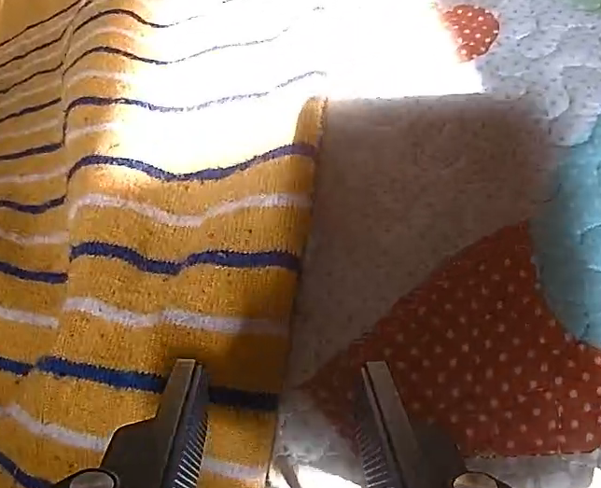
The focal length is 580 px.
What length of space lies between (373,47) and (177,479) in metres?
0.193

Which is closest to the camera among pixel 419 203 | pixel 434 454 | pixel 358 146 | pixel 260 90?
pixel 434 454

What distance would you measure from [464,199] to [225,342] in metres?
0.086

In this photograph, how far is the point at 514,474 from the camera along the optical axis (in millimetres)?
135

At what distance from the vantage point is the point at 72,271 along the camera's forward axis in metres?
0.185

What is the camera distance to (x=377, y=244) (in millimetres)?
178

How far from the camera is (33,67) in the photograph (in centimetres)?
34.6

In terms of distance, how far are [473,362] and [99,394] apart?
10.9 centimetres

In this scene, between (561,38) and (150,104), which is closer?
(561,38)

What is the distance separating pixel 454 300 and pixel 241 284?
0.215 feet

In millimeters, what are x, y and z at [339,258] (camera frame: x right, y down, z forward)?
(12, 5, 181)

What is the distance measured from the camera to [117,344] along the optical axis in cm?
16.9

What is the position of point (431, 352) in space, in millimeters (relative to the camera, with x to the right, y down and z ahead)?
(37, 30, 155)

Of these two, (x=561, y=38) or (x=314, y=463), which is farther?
(x=561, y=38)

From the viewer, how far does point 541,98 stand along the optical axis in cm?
18.2

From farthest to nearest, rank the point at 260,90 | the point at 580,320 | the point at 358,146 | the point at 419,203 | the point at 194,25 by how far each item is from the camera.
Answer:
the point at 194,25
the point at 260,90
the point at 358,146
the point at 419,203
the point at 580,320

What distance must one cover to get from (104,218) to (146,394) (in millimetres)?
67

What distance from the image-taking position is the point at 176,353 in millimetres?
167

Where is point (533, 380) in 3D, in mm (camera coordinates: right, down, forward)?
(62, 36, 140)

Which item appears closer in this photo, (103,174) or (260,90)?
(103,174)

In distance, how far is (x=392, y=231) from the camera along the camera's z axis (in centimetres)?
17.8

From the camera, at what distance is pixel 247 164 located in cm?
20.5

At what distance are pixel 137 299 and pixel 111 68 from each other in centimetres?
13.4
